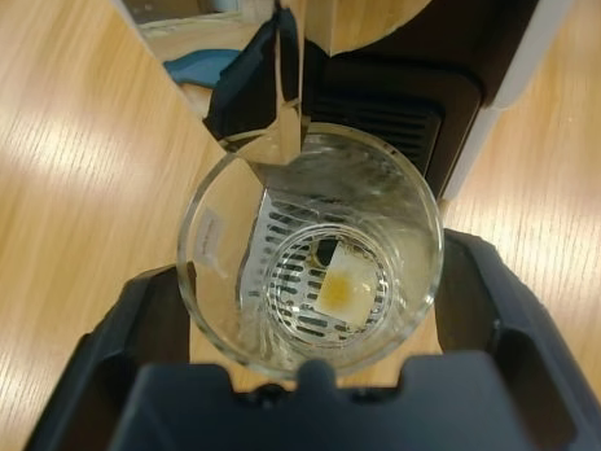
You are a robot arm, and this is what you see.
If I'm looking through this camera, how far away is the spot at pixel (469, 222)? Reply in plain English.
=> The spot at pixel (469, 222) is at a depth of 0.206 m.
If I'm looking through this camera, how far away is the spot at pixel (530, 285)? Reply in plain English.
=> The spot at pixel (530, 285) is at a depth of 0.190 m.
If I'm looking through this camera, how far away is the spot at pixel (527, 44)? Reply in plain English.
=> The spot at pixel (527, 44) is at a depth of 0.083 m.
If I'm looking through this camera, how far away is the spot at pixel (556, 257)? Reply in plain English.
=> The spot at pixel (556, 257) is at a depth of 0.192 m.
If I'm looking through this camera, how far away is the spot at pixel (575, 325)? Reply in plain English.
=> The spot at pixel (575, 325) is at a depth of 0.180 m.
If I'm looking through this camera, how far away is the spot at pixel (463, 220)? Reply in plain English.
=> The spot at pixel (463, 220) is at a depth of 0.207 m.
